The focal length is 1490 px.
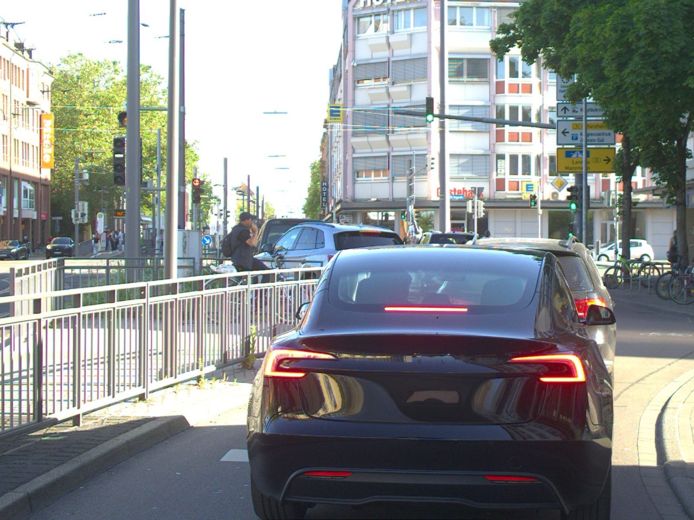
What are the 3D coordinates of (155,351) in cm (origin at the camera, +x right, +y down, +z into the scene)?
(-150, 71, 1169)

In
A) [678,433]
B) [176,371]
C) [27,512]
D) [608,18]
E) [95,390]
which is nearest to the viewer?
[27,512]

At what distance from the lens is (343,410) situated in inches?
276

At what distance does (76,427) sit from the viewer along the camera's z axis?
1050 centimetres

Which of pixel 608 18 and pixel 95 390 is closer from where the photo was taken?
pixel 95 390

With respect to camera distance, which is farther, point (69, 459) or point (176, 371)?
point (176, 371)

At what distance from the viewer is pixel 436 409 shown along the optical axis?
6.85m

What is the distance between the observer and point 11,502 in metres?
7.71

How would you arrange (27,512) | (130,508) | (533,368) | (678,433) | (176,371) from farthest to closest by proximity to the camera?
(176,371) → (678,433) → (130,508) → (27,512) → (533,368)

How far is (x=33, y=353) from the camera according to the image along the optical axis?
9.35 m

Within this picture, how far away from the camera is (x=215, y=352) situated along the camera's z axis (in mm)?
13242

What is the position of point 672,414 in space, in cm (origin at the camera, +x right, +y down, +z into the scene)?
(277, 130, 1259)

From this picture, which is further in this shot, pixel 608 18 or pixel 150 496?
pixel 608 18

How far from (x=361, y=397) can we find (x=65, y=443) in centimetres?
348

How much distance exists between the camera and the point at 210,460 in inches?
391

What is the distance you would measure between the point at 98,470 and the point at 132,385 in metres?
2.40

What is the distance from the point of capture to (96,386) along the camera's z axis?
10522 millimetres

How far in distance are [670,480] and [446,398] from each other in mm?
2977

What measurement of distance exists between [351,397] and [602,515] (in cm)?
145

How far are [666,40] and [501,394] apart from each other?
855 inches

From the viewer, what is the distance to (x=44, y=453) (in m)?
9.30

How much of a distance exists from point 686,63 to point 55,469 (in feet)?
69.7

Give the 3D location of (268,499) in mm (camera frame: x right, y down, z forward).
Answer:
(-396, 1206, 7529)
